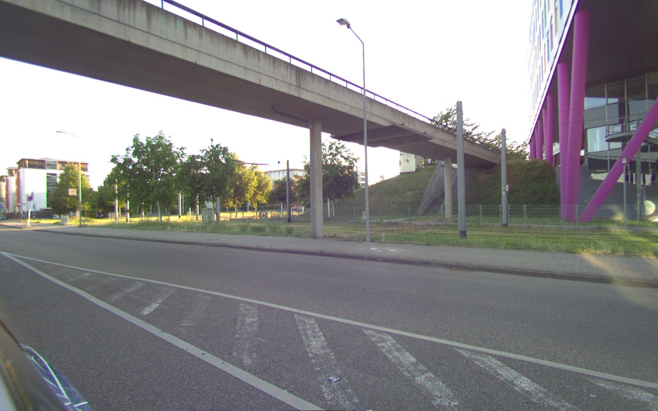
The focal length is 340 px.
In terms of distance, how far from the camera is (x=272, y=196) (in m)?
41.5

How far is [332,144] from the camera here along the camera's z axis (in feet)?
113

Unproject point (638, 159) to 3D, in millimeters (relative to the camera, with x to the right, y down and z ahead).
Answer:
(25743, -3553, 27953)

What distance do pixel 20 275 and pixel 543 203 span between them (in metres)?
34.7

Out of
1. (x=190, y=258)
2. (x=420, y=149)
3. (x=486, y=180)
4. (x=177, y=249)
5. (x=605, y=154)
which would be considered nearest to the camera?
(x=190, y=258)

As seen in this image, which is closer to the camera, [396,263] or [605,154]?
[396,263]

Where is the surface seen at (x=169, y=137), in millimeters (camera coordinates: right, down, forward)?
(-13205, -5541, 29215)

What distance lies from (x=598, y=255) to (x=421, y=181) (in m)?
33.2

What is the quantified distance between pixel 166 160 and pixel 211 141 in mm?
3803

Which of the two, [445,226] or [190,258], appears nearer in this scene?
[190,258]

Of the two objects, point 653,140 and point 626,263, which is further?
point 653,140

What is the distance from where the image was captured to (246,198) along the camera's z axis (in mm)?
54520

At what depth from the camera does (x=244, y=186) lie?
5397 centimetres

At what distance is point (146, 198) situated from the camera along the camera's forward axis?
29.3m

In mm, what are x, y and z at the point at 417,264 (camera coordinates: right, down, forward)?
(2645, 1659, 9653)

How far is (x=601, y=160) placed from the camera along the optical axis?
30.0m

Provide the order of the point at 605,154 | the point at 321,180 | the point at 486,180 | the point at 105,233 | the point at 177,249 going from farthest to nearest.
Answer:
the point at 486,180, the point at 605,154, the point at 105,233, the point at 321,180, the point at 177,249

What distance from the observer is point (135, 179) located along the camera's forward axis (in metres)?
27.7

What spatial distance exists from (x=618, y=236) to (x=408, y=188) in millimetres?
26841

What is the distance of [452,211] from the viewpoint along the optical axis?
31.5 meters

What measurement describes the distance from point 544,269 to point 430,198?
33.5 metres

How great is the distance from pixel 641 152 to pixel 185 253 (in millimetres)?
30639

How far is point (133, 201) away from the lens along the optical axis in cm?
2752
